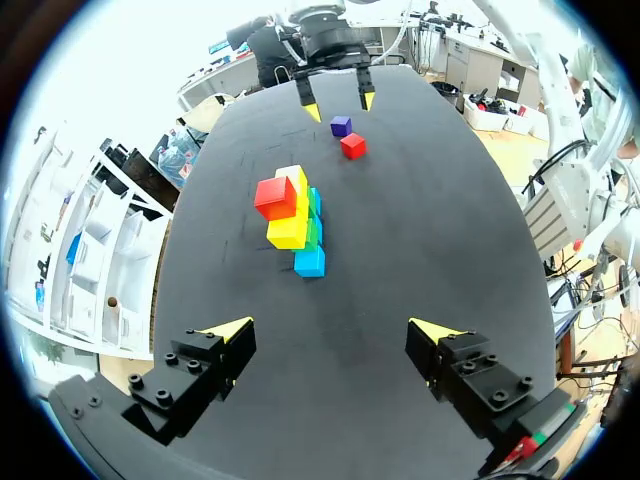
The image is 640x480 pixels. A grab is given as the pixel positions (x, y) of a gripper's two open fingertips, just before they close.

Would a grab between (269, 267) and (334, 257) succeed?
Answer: No

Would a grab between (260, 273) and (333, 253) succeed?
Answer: No

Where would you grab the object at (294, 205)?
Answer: [[265, 242], [309, 173]]

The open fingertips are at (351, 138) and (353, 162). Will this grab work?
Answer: Yes

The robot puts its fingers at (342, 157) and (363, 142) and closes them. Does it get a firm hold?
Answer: Yes

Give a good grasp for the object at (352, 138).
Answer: [[331, 147], [374, 156]]

